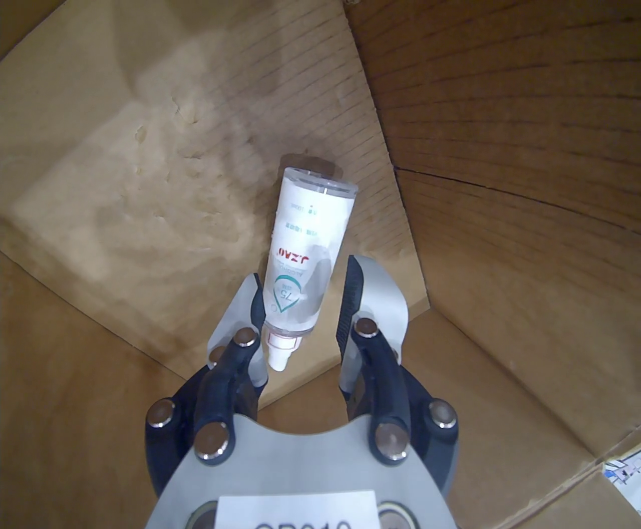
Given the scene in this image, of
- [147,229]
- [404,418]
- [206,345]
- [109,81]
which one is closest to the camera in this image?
[404,418]

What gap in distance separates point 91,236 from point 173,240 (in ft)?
0.135

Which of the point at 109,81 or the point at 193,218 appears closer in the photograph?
the point at 109,81

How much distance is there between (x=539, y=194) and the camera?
0.078 m

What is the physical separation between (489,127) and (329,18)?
3.68 inches

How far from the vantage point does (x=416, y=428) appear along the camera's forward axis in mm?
64

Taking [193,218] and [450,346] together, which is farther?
[450,346]

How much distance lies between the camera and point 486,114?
7.8 cm

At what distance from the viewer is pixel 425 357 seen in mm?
219

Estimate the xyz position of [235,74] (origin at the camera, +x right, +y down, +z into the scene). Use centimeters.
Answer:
(-3.7, -9.2, 11.1)

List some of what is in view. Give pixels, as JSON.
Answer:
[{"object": "white labelled bottle", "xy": [308, 226]}]

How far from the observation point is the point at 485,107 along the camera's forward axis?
78 mm

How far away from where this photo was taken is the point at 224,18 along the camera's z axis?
99 millimetres

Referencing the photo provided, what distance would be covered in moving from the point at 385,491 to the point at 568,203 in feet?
0.314

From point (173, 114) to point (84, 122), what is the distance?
1.56 inches

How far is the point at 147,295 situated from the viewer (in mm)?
154

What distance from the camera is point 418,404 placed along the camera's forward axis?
0.069 m

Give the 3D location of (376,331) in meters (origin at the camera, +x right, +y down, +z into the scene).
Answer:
(0.022, 0.023, 0.083)
